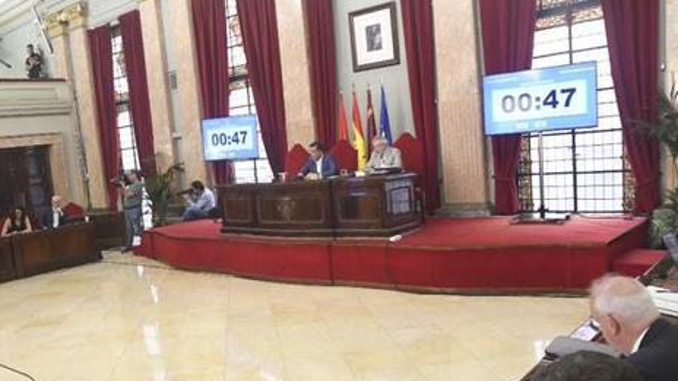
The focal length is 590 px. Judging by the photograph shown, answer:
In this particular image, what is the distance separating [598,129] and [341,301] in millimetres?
3368

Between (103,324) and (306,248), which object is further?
(306,248)

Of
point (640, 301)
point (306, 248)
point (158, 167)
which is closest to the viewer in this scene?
point (640, 301)

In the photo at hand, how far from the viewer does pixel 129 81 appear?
11.2 m

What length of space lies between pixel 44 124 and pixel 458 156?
9.05 meters

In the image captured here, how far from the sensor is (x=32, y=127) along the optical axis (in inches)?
471

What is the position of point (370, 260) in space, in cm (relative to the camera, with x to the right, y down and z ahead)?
(30, 75, 643)

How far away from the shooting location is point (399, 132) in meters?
8.35

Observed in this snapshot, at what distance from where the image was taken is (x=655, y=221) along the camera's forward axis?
6.41 metres

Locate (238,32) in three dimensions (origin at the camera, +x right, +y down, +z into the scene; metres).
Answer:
(-1.70, -2.60, 9.90)

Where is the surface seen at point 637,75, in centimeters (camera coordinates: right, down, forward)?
(286, -111, 664)

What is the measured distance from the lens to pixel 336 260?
6647 mm

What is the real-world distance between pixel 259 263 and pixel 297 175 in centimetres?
124

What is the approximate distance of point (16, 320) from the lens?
241 inches

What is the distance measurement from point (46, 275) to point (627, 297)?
28.9 ft

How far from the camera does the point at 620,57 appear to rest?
6.70m

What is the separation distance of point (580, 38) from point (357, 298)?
12.2 feet

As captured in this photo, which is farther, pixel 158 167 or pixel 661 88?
pixel 158 167

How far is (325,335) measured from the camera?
5.04 meters

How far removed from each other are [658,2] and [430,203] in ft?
10.1

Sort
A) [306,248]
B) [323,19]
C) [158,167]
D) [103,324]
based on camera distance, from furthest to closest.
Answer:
[158,167] > [323,19] > [306,248] > [103,324]

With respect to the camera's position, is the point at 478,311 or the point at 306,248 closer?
the point at 478,311

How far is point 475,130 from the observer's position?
758 centimetres
